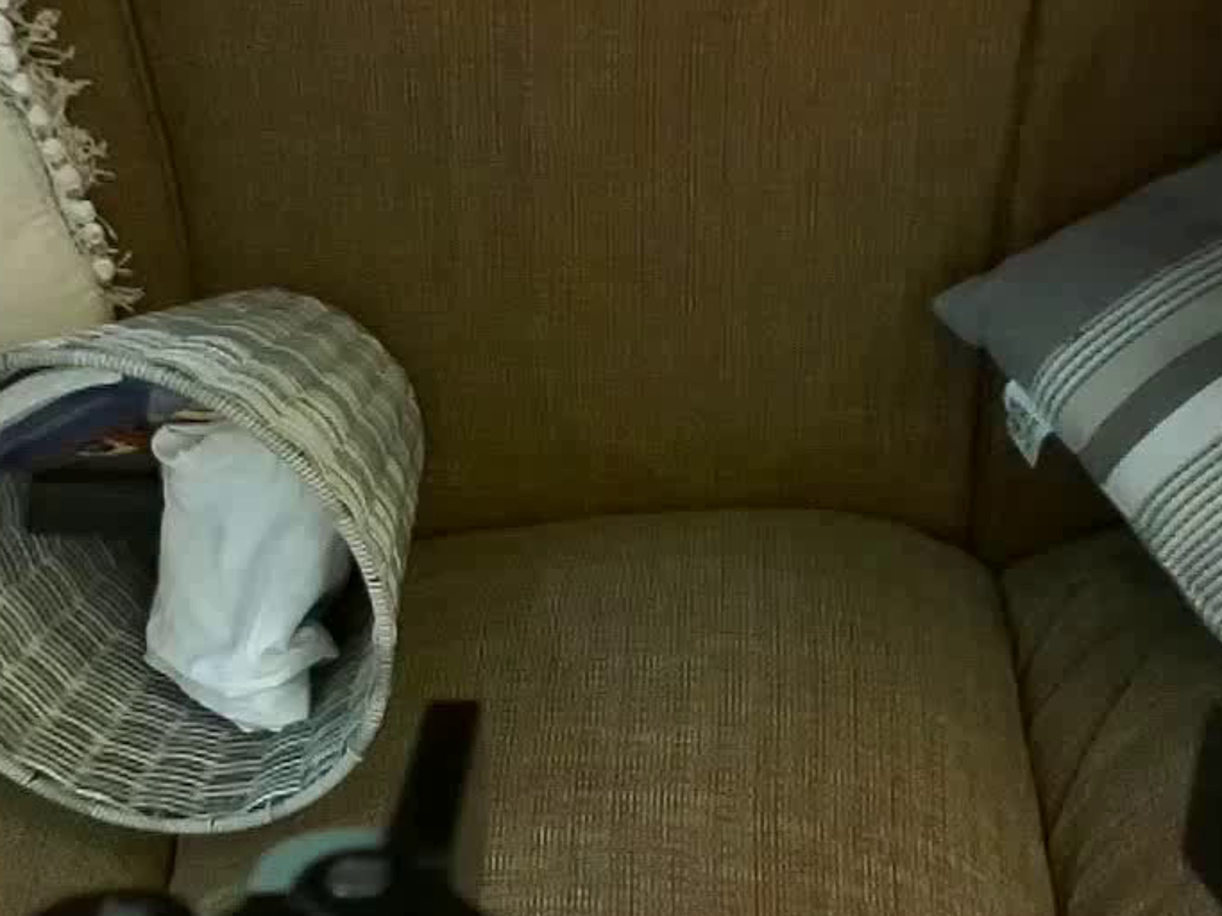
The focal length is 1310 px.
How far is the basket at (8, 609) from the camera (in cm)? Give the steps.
Physical size ≈ 28.4 cm
Edge pixels: (96, 329), (221, 831)
Size in pixels = √((221 − 96)² + (831 − 329)²) = 517 px
Depth = focal length × physical size / size in pixels = 1310 × 28.4 / 517 = 72.0 cm
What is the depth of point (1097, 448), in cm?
76.9
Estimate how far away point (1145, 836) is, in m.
0.724
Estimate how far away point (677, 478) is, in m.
0.914
